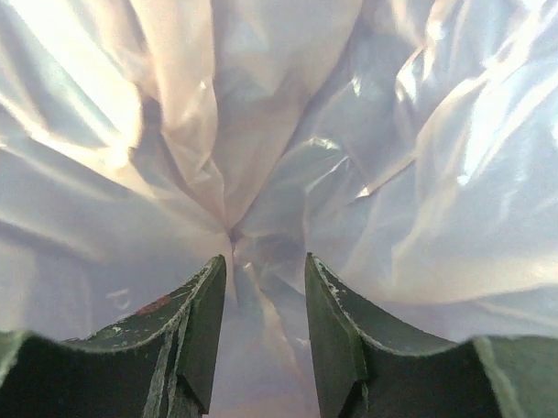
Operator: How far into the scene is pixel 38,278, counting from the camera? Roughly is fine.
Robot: Pixel 38,278 appears at a camera distance of 0.18 m.
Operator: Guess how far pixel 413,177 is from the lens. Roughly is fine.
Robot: The distance from the camera to pixel 413,177 is 0.18 m.
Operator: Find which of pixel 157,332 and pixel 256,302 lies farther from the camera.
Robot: Looking at pixel 157,332 and pixel 256,302, the one further back is pixel 256,302.
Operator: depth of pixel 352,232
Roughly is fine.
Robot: From the look of it, pixel 352,232 is 0.19 m from the camera.
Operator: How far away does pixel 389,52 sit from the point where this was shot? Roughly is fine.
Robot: Seen from the camera, pixel 389,52 lies at a depth of 0.17 m.
